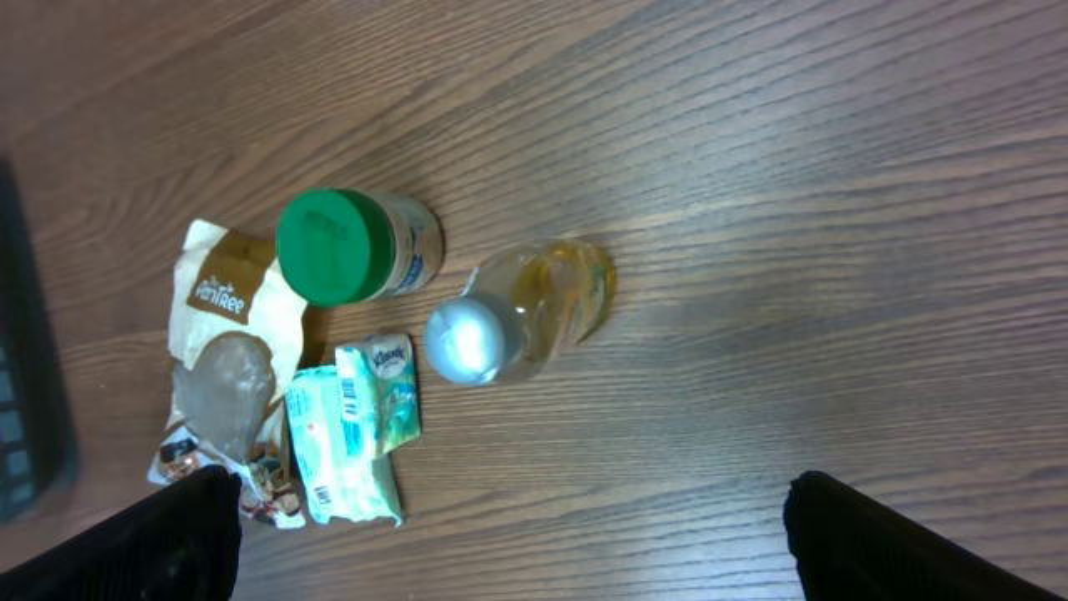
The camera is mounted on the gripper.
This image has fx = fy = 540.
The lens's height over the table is 0.33 m.
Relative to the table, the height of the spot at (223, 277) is 0.03 m.
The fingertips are 0.24 m off the table.
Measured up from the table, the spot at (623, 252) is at 0.00 m.
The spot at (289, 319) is 0.04 m above the table.
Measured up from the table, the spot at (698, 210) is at 0.00 m.
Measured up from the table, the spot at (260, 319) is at 0.04 m.
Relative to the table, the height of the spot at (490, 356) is 0.16 m.
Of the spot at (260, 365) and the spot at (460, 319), the spot at (260, 365) is lower.
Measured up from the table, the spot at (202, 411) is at 0.04 m.
